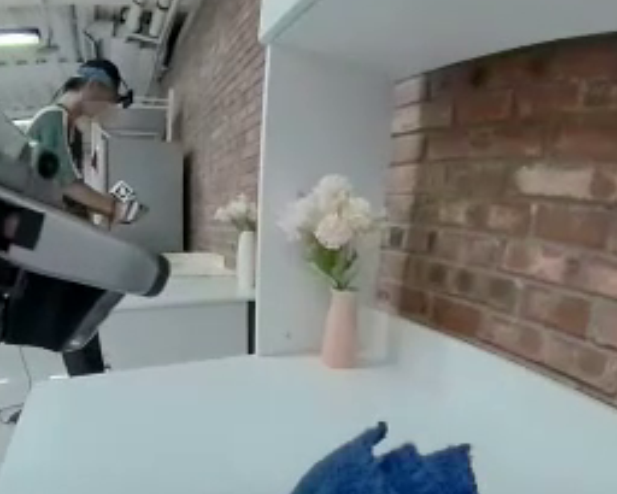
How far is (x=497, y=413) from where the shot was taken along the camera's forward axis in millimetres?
427

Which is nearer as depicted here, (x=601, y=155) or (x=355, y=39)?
(x=601, y=155)

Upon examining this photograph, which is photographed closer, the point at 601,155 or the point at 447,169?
the point at 601,155

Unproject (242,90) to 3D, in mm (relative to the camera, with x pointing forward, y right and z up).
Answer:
(1709, -293, 716)

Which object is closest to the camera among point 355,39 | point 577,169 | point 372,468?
point 372,468

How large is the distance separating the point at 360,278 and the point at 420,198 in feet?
0.65

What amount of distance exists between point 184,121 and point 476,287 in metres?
2.79

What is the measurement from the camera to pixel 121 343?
1.05m

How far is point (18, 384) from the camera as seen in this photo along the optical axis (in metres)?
2.15

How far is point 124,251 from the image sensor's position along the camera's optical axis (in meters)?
0.18

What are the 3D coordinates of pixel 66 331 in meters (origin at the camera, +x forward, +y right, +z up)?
(0.205, -0.153, -0.044)

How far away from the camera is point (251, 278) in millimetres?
1388

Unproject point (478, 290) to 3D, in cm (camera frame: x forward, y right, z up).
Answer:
(58.8, 28.5, -6.1)

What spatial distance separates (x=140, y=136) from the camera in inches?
131.08

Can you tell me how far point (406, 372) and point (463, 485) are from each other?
54.9 centimetres

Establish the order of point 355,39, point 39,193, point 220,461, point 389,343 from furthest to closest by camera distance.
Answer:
1. point 389,343
2. point 355,39
3. point 220,461
4. point 39,193

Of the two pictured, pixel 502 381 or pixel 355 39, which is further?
pixel 355 39

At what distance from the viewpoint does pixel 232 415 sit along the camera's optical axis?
41.1 centimetres

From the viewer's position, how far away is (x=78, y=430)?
0.35m

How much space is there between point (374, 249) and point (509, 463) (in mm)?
465

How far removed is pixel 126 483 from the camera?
0.27 m

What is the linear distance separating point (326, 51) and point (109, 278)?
55.6 centimetres

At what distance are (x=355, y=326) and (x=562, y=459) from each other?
1.197 feet
